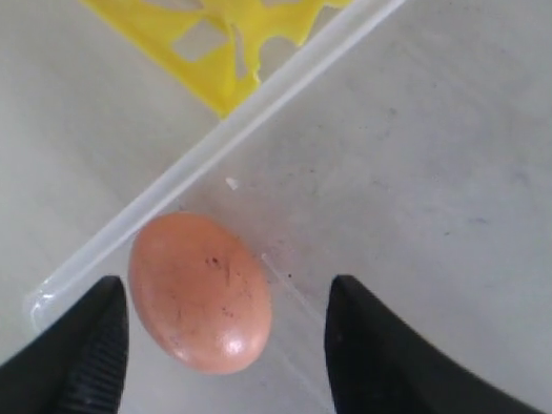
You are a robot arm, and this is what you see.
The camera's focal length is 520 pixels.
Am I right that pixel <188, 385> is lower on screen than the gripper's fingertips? yes
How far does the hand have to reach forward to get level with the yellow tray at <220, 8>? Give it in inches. 3.0
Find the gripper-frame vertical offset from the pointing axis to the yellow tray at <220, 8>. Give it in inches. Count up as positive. 2.5
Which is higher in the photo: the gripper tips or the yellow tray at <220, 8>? the yellow tray at <220, 8>
